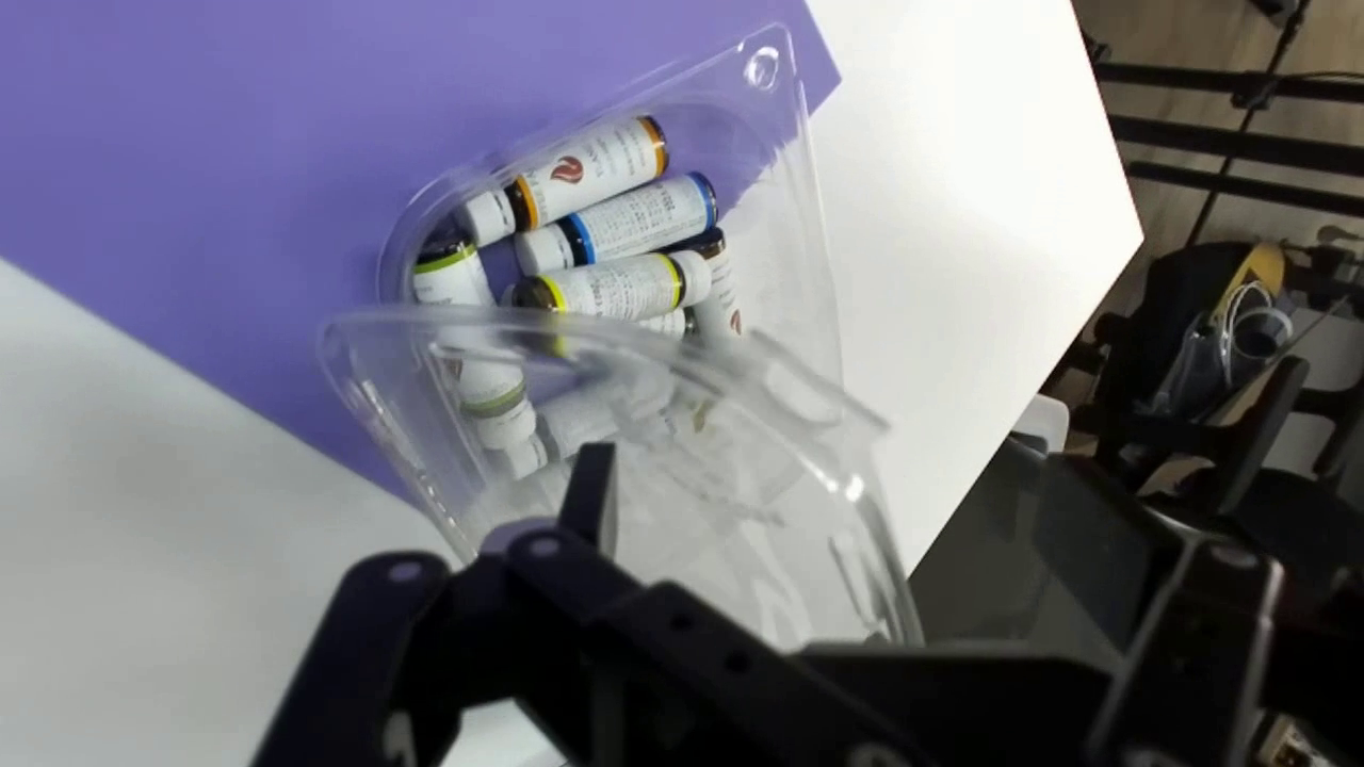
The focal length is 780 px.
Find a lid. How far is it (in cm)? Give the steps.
Position in the image: (485, 219)
Opposite edges: (464, 229), (509, 206)
Span in the image = √((509 − 464)² + (229 − 206)²) = 51 px
Physical span ≈ 1.7 cm
Distance = focal length × physical span ÷ span in the image = 780 × 1.7 ÷ 51 = 26.0 cm
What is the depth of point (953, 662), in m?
0.095
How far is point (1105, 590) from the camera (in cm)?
13.5
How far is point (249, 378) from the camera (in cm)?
25.5
